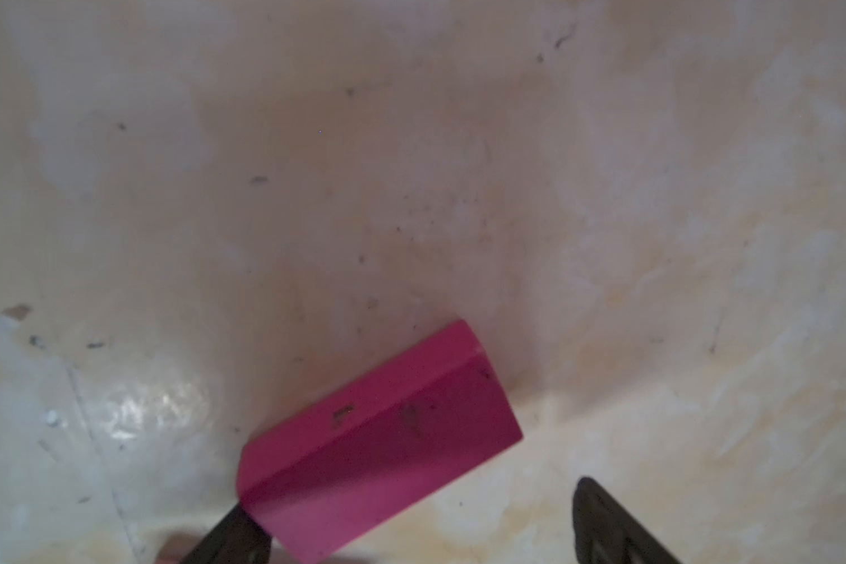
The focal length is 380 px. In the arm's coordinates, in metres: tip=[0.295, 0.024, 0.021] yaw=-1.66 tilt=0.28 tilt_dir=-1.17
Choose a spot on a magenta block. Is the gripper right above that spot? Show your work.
Magenta block: pixel (378, 431)
Where the gripper would land: (419, 513)
Error right in the picture ≈ -0.010 m
Error up in the picture ≈ 0.026 m
Picture right, in the arm's axes = (cos(yaw), sin(yaw)) = (cos(-1.66), sin(-1.66)) = (-0.089, -0.996)
Picture up, in the arm's axes = (-sin(yaw), cos(yaw)) = (0.996, -0.089)
Move = error right · picture right + error up · picture up = -0.010 · (-0.089, -0.996) + 0.026 · (0.996, -0.089) = (0.027, 0.008) m
Goal = tip + move = (0.295, 0.024) + (0.027, 0.008) = (0.322, 0.032) m
Distance to move = √(0.027² + 0.008²) = 0.028 m
Lined up (within 0.02 m)? 0.028 ≥ 0.02, so no
